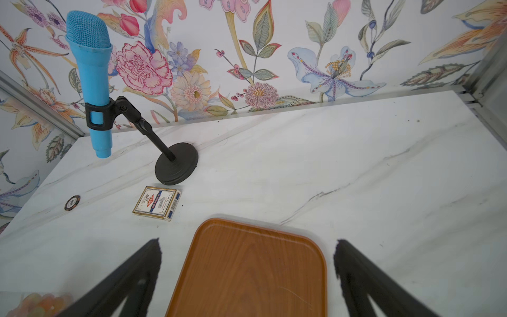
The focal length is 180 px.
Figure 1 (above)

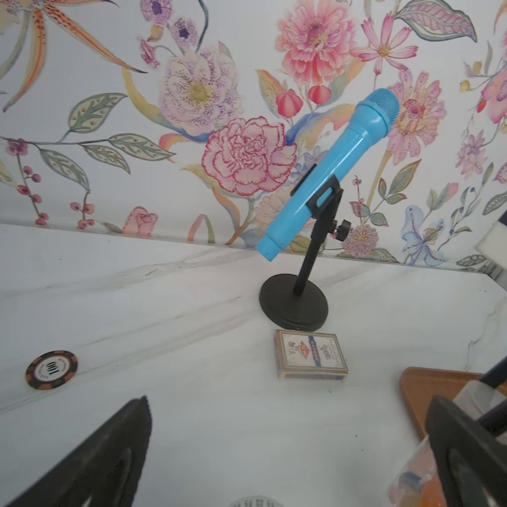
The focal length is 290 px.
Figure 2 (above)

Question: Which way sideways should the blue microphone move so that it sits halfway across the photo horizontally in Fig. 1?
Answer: right

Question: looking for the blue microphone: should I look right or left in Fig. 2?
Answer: right

